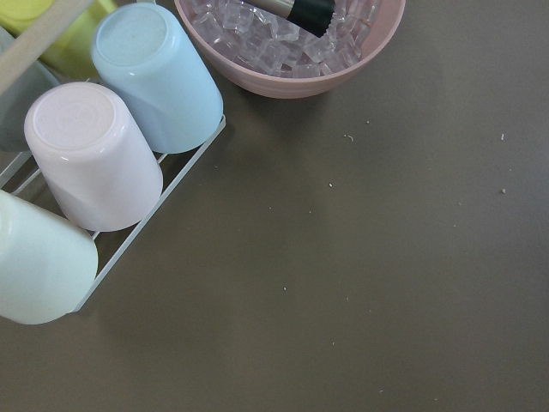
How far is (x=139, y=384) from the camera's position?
0.346m

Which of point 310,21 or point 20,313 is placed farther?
point 310,21

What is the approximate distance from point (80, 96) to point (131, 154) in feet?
0.141

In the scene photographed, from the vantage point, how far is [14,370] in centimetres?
34.0

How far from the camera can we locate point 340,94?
1.374 feet

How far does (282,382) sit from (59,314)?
195 millimetres

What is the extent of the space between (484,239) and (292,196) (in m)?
0.197

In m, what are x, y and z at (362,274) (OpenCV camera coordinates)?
(0.084, 0.064, 0.381)

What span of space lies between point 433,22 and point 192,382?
45.0 cm

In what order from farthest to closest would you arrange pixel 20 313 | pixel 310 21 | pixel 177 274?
pixel 177 274
pixel 310 21
pixel 20 313

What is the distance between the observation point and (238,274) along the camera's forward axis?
372mm

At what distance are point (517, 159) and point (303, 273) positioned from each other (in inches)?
10.25

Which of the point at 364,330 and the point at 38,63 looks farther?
the point at 364,330

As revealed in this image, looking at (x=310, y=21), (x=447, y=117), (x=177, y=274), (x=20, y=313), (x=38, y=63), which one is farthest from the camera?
(x=447, y=117)

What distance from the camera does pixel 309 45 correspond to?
37.0cm

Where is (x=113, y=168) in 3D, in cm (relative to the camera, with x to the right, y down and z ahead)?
(-9.7, -2.4, 24.1)

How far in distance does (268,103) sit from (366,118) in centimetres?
10.4

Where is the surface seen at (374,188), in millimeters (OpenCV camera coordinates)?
(100, -19, 400)

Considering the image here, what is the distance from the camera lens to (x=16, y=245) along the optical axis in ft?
0.714

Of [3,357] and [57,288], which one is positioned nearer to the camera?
[57,288]

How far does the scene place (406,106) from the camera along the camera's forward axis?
0.422 m

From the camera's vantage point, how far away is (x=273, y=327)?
364 millimetres

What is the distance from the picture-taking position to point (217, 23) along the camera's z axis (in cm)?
34.9
